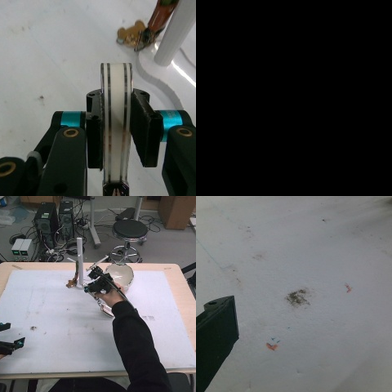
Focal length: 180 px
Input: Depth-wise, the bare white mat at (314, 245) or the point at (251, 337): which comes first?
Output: The point at (251, 337).
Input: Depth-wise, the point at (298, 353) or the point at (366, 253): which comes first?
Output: The point at (298, 353).
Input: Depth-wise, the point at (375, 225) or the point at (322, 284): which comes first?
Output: The point at (322, 284).
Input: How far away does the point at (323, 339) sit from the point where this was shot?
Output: Approximately 15.0 centimetres.
